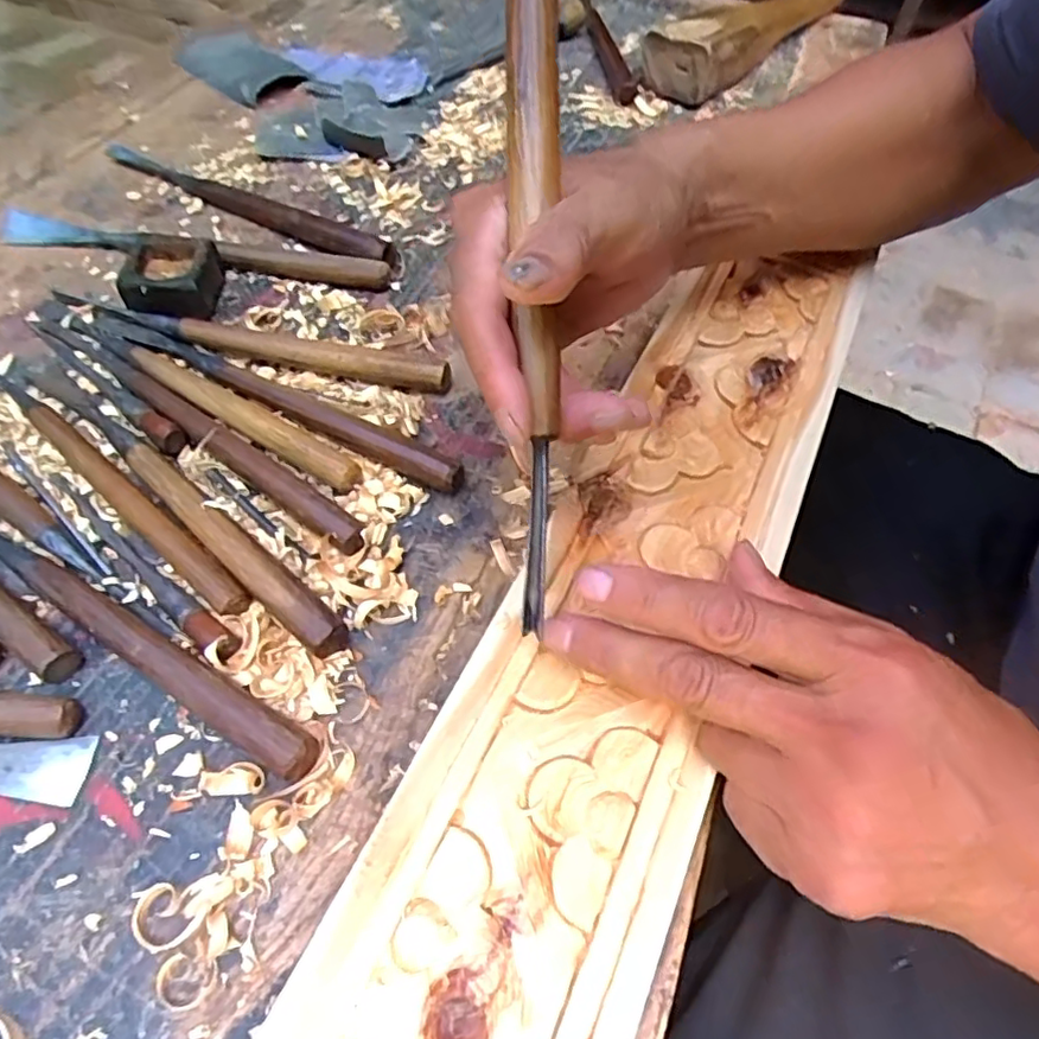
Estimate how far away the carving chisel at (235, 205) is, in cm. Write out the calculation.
Edges: (112, 159), (397, 261)
Actual size ≈ 20.5 cm
Apparent size = √((397 − 112)² + (261 − 159)²) = 303 px
Focal length ≈ 700 px
Depth = focal length × actual size / apparent size = 700 × 20.5 / 303 = 47.4 cm
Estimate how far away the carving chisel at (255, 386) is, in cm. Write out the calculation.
Edges: (91, 305), (461, 483)
Actual size ≈ 22.1 cm
Apparent size = √((461 − 91)² + (483 − 305)²) = 411 px
Depth = focal length × actual size / apparent size = 700 × 22.1 / 411 = 37.6 cm
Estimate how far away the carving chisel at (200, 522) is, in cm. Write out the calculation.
Edges: (33, 378), (336, 652)
Actual size ≈ 19.9 cm
Apparent size = √((336 − 33)² + (652 − 378)²) = 409 px
Depth = focal length × actual size / apparent size = 700 × 19.9 / 409 = 34.1 cm
